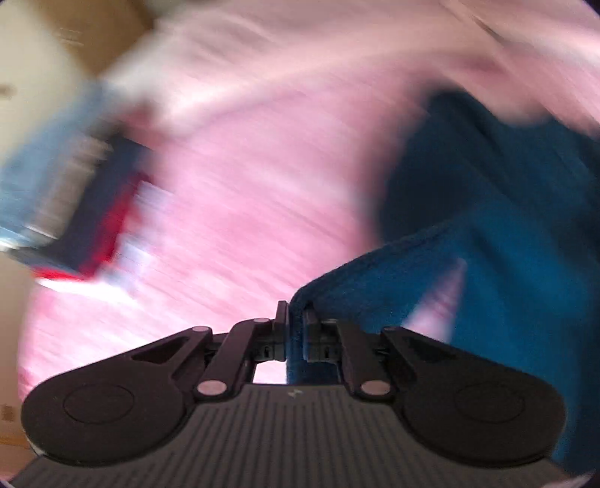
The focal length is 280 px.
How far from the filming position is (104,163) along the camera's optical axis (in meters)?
0.33

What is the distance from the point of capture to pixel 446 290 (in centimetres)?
25.9

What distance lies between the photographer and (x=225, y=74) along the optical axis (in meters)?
0.45

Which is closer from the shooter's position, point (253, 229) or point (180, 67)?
point (253, 229)

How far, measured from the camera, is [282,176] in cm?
37.9

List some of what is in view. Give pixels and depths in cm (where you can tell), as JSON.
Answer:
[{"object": "teal sweater", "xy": [506, 225]}, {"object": "pink blanket", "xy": [243, 210], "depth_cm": 37.1}]

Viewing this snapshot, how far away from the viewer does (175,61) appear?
457 mm

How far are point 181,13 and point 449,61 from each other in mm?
692

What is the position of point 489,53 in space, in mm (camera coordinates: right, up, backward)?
(402, 388, -367)

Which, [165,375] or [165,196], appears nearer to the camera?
[165,375]

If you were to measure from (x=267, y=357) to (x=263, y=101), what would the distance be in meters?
0.50

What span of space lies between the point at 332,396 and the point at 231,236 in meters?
0.31

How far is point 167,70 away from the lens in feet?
1.53

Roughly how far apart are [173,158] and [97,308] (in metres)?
0.31

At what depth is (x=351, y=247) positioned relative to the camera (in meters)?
0.30

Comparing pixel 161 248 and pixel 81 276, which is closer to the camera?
pixel 81 276

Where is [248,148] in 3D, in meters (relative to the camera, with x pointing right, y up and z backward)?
(-0.075, 0.150, -0.431)

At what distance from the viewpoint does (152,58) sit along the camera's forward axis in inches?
20.04
